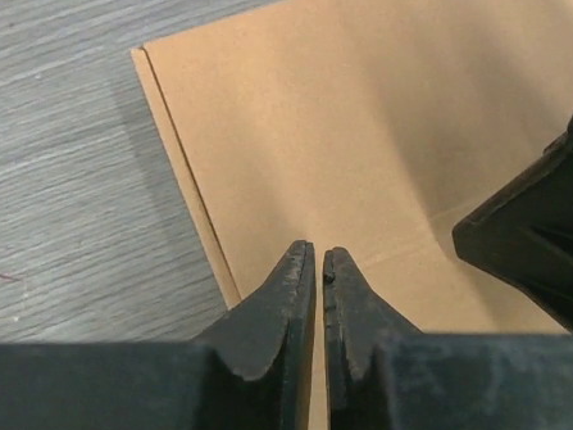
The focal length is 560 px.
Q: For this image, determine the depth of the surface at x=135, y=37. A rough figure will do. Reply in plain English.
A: By my estimate, the surface at x=135, y=37 is 24cm from the camera.
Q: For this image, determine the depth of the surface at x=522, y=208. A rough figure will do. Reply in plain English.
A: By my estimate, the surface at x=522, y=208 is 14cm from the camera.
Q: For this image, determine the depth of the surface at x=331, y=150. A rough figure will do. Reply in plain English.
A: By my estimate, the surface at x=331, y=150 is 20cm from the camera.
